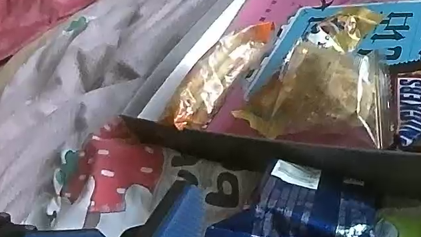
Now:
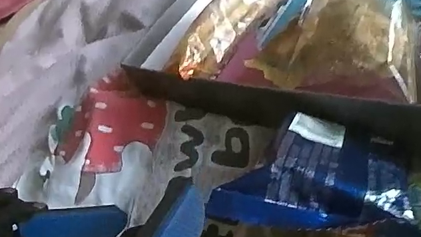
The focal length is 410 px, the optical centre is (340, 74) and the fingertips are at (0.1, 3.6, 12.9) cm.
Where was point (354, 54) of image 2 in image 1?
[327, 107]
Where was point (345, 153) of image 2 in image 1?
[320, 194]
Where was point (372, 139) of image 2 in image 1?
[344, 181]
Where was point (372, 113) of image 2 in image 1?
[343, 159]
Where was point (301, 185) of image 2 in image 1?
[281, 223]
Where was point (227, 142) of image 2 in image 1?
[219, 185]
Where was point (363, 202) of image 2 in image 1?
[334, 236]
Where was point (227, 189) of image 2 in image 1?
[219, 227]
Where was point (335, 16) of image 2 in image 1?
[310, 72]
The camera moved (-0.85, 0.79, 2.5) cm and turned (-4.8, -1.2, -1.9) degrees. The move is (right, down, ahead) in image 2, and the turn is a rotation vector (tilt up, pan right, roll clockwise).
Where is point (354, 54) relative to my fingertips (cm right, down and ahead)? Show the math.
Match in image 1: (327, 107)
Lens distortion: small
Corrected for the turn = (327, 107) rotated by (4.8, 1.2, 1.9) degrees = (335, 72)
Shift in x = 335 - 354 = -19 px
Pixels from centre = 335 - 340 = -5 px
Depth = (focal length * move right - pixels from centre * move ahead) / shift = (410 * (-0.85) - (-5) * 2.5) / (-19) = (-348.5 - (-12.5)) / (-19) = -336 / (-19) = 17.7 cm
Right of the camera = (x - centre x) * depth / focal length = (354 - 340) * 17.7 / 410 = 0.6 cm
Down from the camera = (y - centre y) * depth / focal length = (54 - 74) * 17.7 / 410 = -0.9 cm
From the fingertips = (right, down, depth) - fingertips = (0.6, -0.9, 17.7) - (0.1, 3.6, 12.9) = (0.5, -4.5, 4.8) cm
Between the fingers? no
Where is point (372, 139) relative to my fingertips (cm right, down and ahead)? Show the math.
Match in image 1: (344, 181)
Lens distortion: small
Corrected for the turn = (344, 181) rotated by (4.8, 1.2, 1.9) degrees = (350, 145)
Shift in x = 350 - 372 = -22 px
Pixels from centre = 350 - 340 = 10 px
Depth = (focal length * move right - pixels from centre * move ahead) / shift = (410 * (-0.85) - 10 * 2.5) / (-22) = (-348.5 - 25) / (-22) = -373.5 / (-22) = 17.0 cm
Right of the camera = (x - centre x) * depth / focal length = (372 - 340) * 17.0 / 410 = 1.3 cm
Down from the camera = (y - centre y) * depth / focal length = (139 - 74) * 17.0 / 410 = 2.7 cm
From the fingertips = (right, down, depth) - fingertips = (1.3, 2.7, 17.0) - (0.1, 3.6, 12.9) = (1.2, -0.9, 4.1) cm
Between the fingers? no
